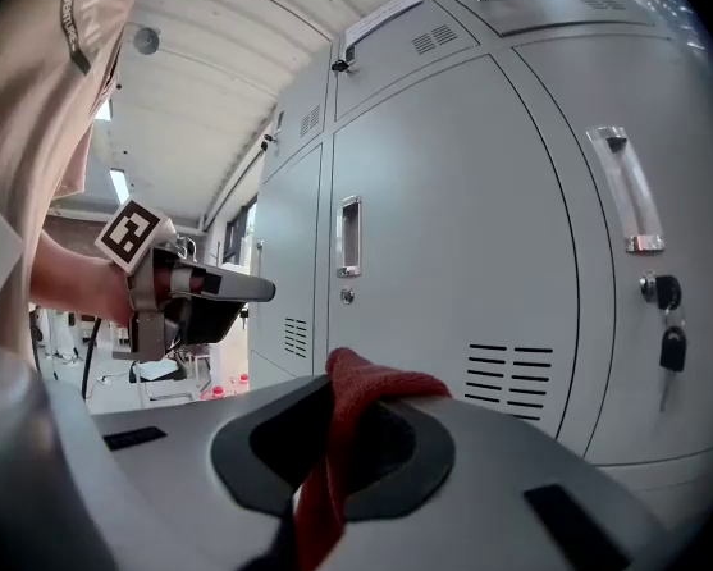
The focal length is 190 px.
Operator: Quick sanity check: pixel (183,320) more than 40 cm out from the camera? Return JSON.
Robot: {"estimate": false}
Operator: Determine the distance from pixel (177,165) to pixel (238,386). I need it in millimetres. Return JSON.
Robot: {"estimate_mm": 3072}
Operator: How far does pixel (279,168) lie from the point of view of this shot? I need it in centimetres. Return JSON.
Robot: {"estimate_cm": 40.9}
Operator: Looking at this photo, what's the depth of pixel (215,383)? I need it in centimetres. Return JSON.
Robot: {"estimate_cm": 125.4}
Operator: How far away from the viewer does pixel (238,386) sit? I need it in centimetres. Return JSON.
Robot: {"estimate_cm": 116.0}
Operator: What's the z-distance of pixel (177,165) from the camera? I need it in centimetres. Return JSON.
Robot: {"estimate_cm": 181.5}
